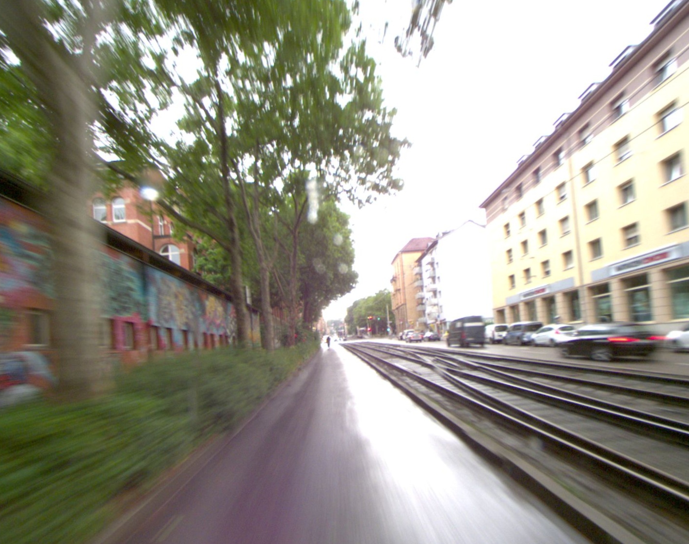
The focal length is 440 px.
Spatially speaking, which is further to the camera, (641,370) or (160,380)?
(641,370)

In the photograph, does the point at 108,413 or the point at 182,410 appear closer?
the point at 108,413

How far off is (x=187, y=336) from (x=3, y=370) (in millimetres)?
11290

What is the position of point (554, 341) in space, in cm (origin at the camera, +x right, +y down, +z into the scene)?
(1378, 472, 2884)

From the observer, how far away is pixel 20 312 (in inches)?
364

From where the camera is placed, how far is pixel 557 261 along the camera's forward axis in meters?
38.0

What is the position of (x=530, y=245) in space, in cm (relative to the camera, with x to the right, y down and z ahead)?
(1761, -217, 4300)

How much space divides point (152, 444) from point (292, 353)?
17.8 metres

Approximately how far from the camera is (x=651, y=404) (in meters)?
7.96

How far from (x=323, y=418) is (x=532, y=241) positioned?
39.1 metres

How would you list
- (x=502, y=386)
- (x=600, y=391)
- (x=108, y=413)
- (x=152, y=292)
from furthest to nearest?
(x=152, y=292), (x=502, y=386), (x=600, y=391), (x=108, y=413)

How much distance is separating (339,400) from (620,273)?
1046 inches

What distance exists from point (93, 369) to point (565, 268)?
38.3 meters

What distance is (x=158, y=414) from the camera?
227 inches

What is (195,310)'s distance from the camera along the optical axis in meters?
21.0

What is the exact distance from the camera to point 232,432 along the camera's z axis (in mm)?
6687

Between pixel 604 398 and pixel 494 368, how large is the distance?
7.14 m

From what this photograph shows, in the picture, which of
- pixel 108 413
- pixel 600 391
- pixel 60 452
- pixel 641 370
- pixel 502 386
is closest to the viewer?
pixel 60 452

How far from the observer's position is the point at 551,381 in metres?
11.8

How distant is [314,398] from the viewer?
1175 cm

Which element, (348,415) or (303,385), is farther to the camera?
(303,385)

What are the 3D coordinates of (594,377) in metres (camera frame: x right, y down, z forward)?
(7.21, 3.08, 12.53)

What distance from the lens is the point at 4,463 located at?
10.7ft
